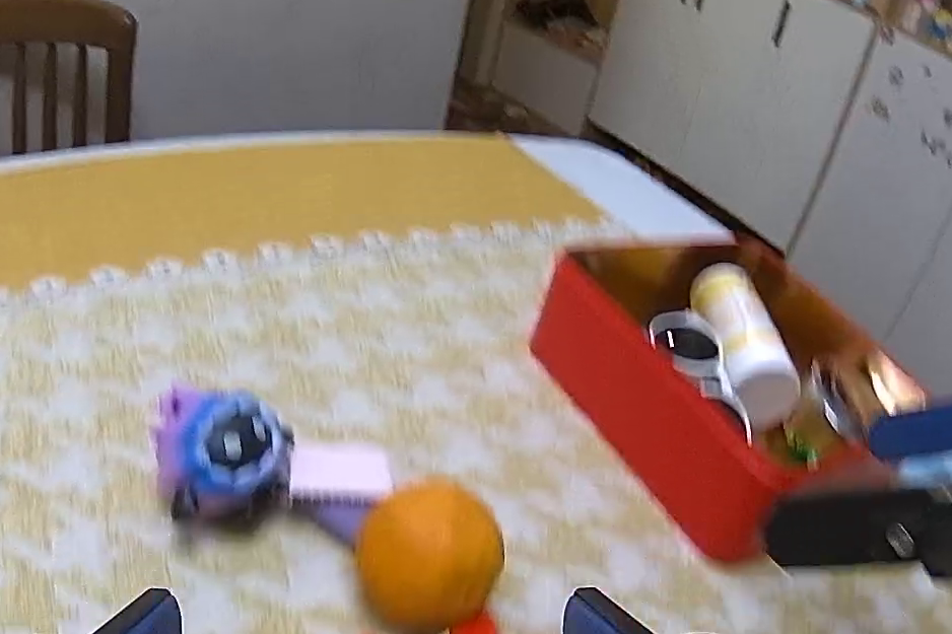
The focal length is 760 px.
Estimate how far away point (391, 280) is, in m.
0.45
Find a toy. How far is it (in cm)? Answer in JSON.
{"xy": [220, 445], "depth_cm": 27.5}
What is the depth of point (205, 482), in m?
0.27
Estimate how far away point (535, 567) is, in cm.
30.8
